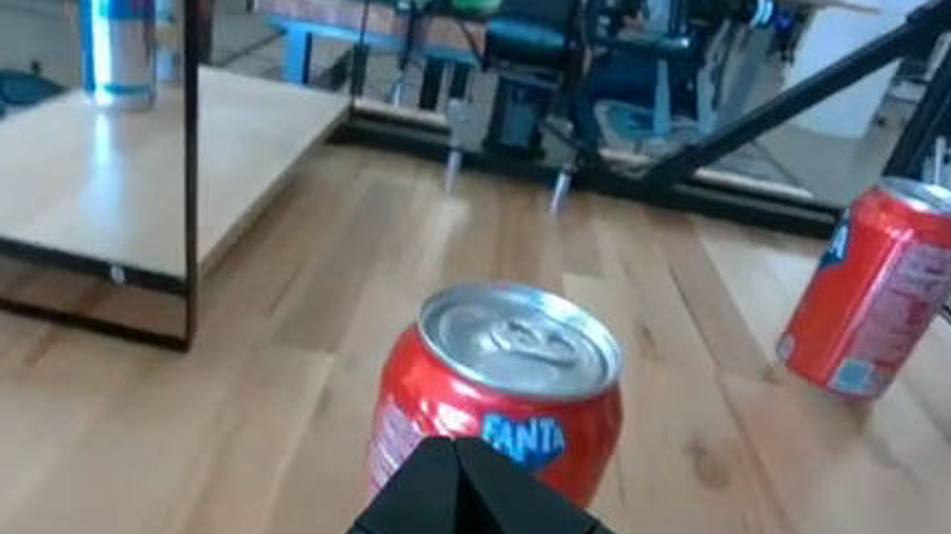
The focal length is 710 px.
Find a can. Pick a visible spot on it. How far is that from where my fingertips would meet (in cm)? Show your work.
Where the fingertips would meet: at (457, 471), depth ≈ 11.0 cm
Can: at (901, 251), depth ≈ 37.8 cm
Forward = object depth - fingertip depth = 37.8 - 11.0 = 26.8 cm
Right of the fingertips ≈ 26.4 cm
Down from the fingertips ≈ -7.0 cm
Straight-line distance = √(forward² + right² + down²) = √(26.8² + 26.4² + (-7.0)²) = 38.3 cm
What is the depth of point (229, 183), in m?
0.455
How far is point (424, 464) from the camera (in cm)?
9.4
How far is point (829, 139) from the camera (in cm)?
425.9
